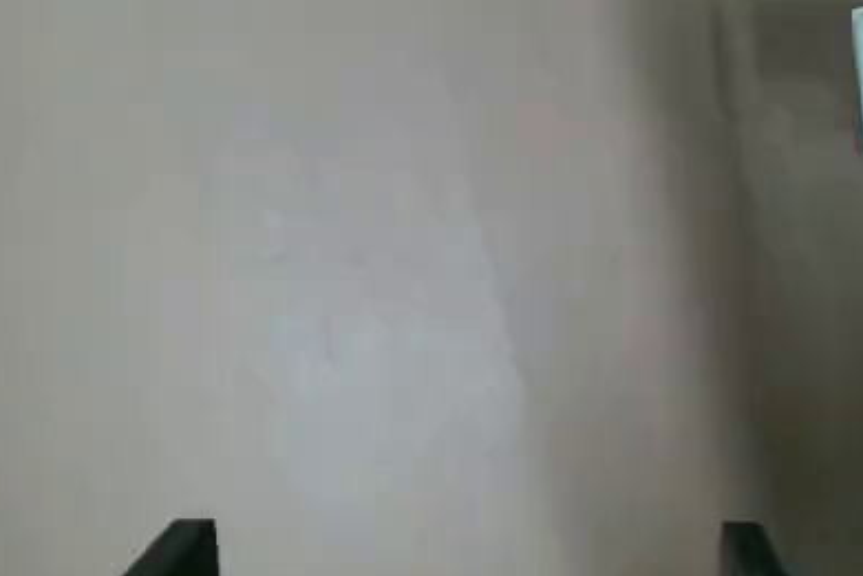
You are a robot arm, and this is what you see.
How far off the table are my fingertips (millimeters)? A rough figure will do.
450 mm
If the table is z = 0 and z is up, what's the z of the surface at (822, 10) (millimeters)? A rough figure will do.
0 mm
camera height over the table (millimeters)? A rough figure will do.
593 mm
